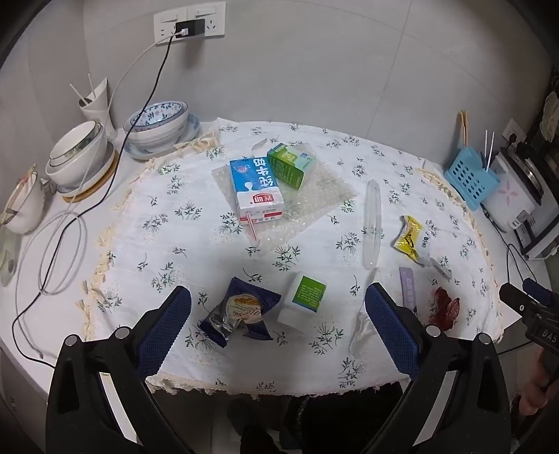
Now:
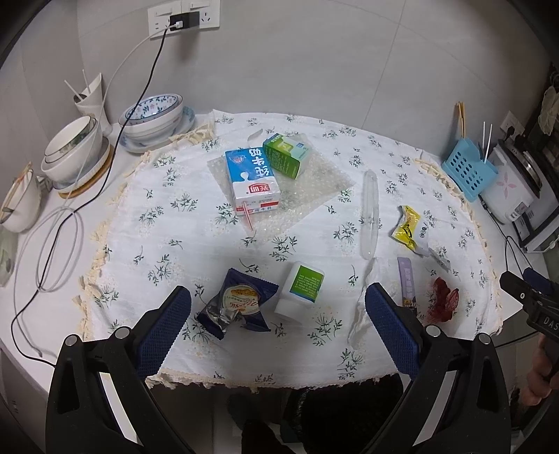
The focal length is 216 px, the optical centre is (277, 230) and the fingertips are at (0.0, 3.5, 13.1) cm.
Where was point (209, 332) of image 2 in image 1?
[212, 340]
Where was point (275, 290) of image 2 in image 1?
[278, 299]
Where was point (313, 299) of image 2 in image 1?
[315, 309]
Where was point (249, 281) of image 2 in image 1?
[252, 290]
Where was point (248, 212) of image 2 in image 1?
[252, 222]
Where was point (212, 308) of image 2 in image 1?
[215, 317]
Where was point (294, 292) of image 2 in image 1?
[297, 301]
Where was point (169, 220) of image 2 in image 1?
[173, 228]
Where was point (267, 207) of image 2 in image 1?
[271, 217]
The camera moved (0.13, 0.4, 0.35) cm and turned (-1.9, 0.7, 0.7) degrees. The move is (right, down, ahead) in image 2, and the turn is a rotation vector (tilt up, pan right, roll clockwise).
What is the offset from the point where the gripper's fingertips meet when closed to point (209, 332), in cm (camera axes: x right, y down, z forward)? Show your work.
In image 1: (212, 340)
Lens distortion: too large to triangulate
Estimated depth: about 21.6 cm
Right of the camera: about -7.7 cm
Down from the camera: about 11.6 cm
From the fingertips = (right, down, depth) - fingertips = (-7.7, 11.6, 21.6) - (0.0, 3.5, 13.1) = (-7.7, 8.1, 8.5) cm
Is that point where the fingertips would close? no
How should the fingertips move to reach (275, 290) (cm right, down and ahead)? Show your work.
In image 1: (278, 299)
Lens distortion: small
With the camera's turn undone = (278, 299) rotated by (1.9, -0.7, -0.7) degrees = (276, 291)
Shift in x = 276 - 275 = 1 px, too small to triangulate
Estimated depth: about 25.8 cm
Right of the camera: about -0.2 cm
Down from the camera: about 7.4 cm
From the fingertips = (right, down, depth) - fingertips = (-0.2, 7.4, 25.8) - (0.0, 3.5, 13.1) = (-0.2, 3.9, 12.7) cm
Is that point where the fingertips would close? no
